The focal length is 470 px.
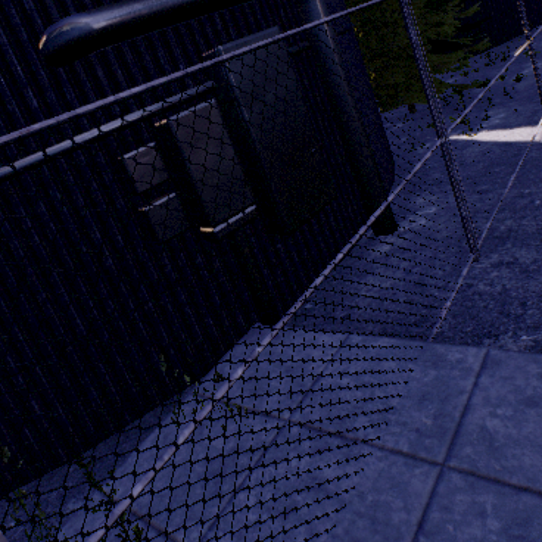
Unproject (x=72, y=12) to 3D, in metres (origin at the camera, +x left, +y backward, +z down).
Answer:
(1.92, -4.03, -2.52)

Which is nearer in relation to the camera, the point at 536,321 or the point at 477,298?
the point at 536,321

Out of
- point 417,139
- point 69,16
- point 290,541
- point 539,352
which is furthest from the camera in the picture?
point 417,139

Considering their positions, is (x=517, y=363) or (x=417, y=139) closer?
(x=517, y=363)

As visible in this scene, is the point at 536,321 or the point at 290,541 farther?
the point at 536,321

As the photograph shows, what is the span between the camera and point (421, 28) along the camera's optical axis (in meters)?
11.9

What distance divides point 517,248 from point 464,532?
3.65 metres

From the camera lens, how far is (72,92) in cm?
415

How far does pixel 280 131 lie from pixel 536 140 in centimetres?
534

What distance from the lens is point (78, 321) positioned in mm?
4652

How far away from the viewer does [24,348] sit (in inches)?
174

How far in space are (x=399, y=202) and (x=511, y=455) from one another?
5.33 m

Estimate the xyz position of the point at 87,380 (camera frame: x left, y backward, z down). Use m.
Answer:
(1.92, -4.83, 1.12)

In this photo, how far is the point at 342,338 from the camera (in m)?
5.11

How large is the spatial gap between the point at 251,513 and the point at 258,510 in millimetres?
56

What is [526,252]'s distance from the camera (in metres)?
5.79

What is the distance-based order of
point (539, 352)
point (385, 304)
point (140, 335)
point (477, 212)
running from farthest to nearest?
point (477, 212), point (385, 304), point (140, 335), point (539, 352)

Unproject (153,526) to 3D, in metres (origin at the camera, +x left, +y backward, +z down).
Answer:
(0.92, -3.75, 1.88)

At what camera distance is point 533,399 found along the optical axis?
3794mm

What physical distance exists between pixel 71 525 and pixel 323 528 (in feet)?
6.87

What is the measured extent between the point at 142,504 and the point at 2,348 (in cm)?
193

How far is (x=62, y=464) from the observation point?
490 cm

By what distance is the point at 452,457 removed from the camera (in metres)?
3.57
